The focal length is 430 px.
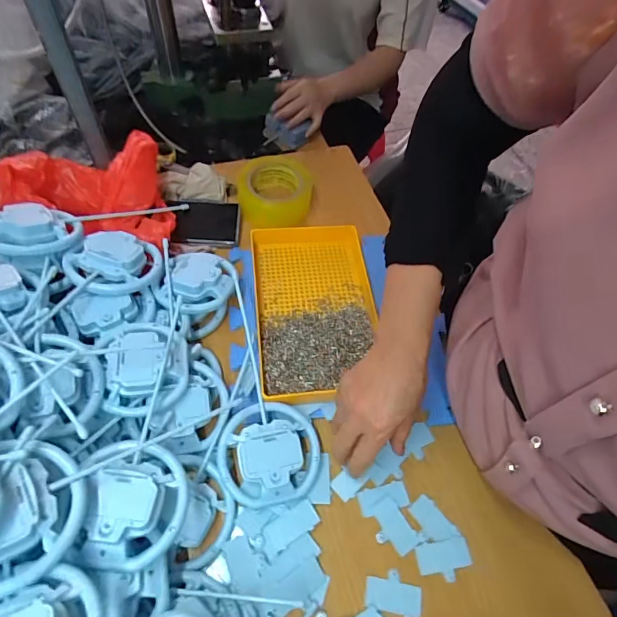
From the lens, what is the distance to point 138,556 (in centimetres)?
34.0

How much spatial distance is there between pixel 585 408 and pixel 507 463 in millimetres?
135

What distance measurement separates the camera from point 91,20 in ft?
2.63

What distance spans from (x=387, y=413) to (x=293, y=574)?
6.94 inches

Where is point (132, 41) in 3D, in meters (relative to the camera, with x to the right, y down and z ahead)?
(-0.352, -0.535, 0.855)

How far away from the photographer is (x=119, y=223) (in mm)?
561

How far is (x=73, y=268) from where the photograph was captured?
48.1 centimetres

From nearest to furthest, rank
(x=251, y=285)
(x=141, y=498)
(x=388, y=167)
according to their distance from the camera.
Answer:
(x=141, y=498) < (x=251, y=285) < (x=388, y=167)

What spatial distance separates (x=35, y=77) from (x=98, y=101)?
0.12 m

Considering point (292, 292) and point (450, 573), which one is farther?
point (292, 292)

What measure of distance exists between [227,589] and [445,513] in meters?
0.23

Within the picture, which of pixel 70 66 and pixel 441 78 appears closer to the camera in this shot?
pixel 441 78

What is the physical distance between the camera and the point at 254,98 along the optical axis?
82.3cm

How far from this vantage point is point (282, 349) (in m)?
0.51

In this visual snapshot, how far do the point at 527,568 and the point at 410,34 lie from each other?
103.5 cm

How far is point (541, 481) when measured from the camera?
13.45 inches

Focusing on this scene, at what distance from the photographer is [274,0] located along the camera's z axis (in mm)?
1079

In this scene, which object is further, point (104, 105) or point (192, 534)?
point (104, 105)

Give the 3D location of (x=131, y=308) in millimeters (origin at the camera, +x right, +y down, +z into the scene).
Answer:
(-202, 0, 487)

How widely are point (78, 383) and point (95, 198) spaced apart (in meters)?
0.32

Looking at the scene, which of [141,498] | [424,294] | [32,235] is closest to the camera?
[141,498]

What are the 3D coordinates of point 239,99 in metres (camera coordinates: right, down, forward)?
(-0.133, -0.402, 0.821)

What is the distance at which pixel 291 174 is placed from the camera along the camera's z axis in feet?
2.25
